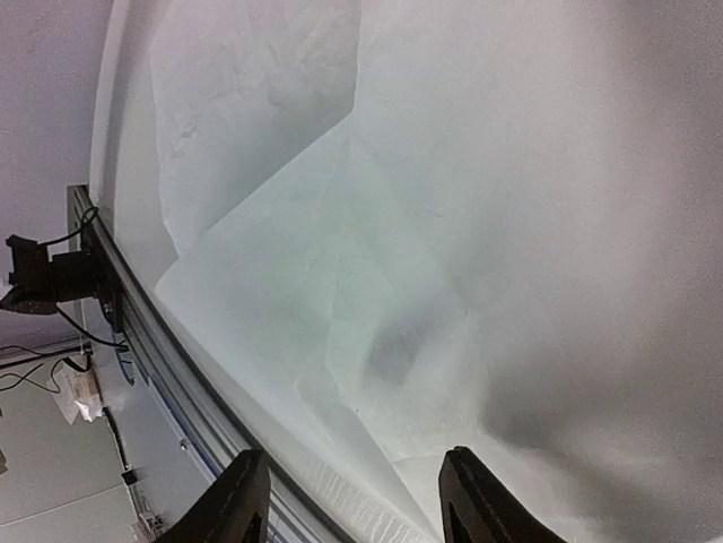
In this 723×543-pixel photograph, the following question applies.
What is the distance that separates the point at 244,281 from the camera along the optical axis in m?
0.22

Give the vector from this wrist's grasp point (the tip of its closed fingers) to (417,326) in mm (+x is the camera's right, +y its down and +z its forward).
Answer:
(21, -31, 48)

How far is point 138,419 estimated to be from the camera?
0.46m

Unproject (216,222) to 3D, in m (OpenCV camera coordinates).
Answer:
(-0.085, -0.031, 0.230)

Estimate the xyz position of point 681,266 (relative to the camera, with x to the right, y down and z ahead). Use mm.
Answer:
(88, -2, 78)

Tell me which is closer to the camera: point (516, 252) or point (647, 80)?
point (647, 80)

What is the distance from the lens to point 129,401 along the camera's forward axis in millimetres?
475

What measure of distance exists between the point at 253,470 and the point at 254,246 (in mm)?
137

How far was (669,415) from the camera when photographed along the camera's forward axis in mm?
83

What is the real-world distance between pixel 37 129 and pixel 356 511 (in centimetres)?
63.7

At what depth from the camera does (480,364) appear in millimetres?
126

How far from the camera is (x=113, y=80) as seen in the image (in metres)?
0.38

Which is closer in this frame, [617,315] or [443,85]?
[617,315]

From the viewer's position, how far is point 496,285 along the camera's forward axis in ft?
0.39

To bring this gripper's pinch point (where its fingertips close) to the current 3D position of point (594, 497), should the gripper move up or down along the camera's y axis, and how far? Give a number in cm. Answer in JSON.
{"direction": "down", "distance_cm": 2.6}

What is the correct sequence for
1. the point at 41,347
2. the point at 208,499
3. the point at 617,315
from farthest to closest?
the point at 41,347 > the point at 617,315 > the point at 208,499

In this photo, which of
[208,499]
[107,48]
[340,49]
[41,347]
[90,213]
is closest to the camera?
[208,499]

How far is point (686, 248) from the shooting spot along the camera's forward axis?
77mm

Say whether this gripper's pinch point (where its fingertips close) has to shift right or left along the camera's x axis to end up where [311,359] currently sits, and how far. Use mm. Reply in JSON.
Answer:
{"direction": "left", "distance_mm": 23}

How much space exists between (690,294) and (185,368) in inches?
12.87

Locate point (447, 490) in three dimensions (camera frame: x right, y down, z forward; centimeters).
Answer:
(2.5, 5.8, 9.0)

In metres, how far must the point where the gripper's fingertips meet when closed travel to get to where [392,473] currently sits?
0.08

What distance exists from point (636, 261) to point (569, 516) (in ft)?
0.30

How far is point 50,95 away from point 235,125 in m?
0.48

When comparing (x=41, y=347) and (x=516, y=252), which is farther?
(x=41, y=347)

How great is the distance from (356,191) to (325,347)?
0.07 meters

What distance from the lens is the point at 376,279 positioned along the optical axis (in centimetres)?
15.1
